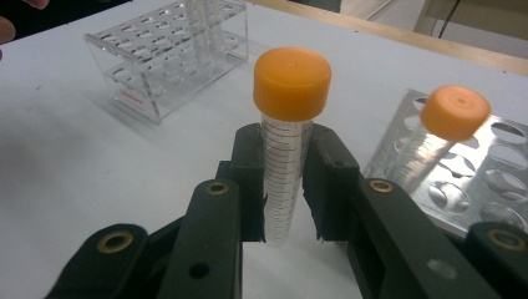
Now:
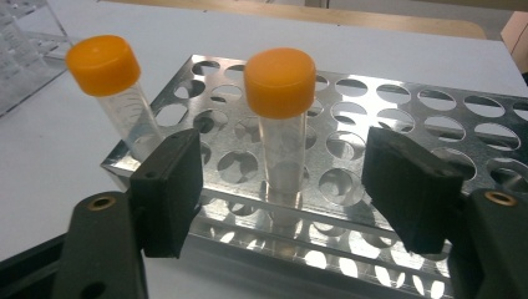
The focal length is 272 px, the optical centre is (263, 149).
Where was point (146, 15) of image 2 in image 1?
[298, 25]
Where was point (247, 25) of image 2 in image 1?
[401, 54]
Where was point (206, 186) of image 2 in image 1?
hidden
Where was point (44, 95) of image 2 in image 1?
[218, 85]
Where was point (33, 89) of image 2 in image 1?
[211, 78]
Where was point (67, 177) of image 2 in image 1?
hidden
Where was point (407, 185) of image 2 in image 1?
on the gripper
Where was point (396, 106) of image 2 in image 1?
out of view
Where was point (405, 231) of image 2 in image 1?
on the gripper
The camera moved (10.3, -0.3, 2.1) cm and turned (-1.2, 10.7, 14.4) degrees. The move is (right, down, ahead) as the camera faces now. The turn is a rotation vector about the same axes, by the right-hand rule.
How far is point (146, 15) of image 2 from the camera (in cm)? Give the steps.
In image 1: (298, 25)
Lens distortion: small
With the camera's turn undone = (298, 25) rotated by (1.2, -10.7, -14.4) degrees = (215, 19)
Disparity in x = 215 - 146 = 69 px
Pixels from centre = 215 - 263 = -48 px
Depth = (focal length * move right - pixels from centre * move ahead) / disparity = (272 * 10.3 - (-48) * 2.1) / 69 = (2801.6 - (-100.8)) / 69 = 2902.4 / 69 = 42.1 cm
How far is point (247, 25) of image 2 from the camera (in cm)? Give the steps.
In image 1: (401, 54)
Lens distortion: small
With the camera's turn undone = (401, 54) rotated by (1.2, -10.7, -14.4) degrees = (317, 30)
Disparity in x = 317 - 247 = 70 px
Pixels from centre = 317 - 263 = 54 px
Depth = (focal length * move right - pixels from centre * move ahead) / disparity = (272 * 10.3 - 54 * 2.1) / 70 = (2801.6 - 113.4) / 70 = 2688.2 / 70 = 38.4 cm
